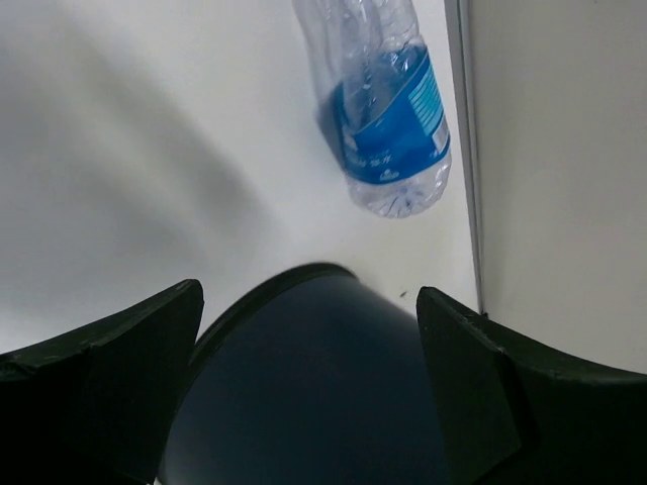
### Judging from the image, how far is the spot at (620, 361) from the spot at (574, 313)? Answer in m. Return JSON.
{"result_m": 0.130}

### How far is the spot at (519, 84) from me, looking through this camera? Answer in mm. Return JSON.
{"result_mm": 380}

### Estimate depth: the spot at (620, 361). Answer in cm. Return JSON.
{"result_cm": 67.8}

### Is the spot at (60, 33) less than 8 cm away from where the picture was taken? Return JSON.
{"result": false}

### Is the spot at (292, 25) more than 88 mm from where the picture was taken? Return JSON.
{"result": true}

